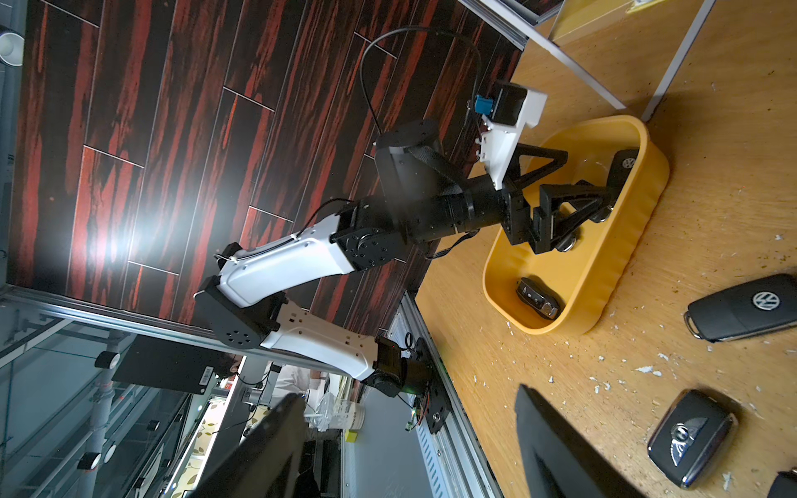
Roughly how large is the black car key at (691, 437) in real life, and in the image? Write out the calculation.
Real size ~ 6.6 cm
Edges: (666, 476), (715, 401)
Size in the image = sqrt((715 - 666)**2 + (476 - 401)**2) = 90 px
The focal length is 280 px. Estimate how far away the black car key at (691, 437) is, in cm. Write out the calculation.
Distance = focal length * real size / size in the image = 280 * 6.6 / 90 = 20.5 cm
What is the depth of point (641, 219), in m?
0.289
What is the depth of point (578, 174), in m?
0.400
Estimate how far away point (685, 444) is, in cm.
21.2
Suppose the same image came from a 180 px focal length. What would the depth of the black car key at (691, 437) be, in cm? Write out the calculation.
Distance = focal length * real size / size in the image = 180 * 6.6 / 90 = 13.2 cm
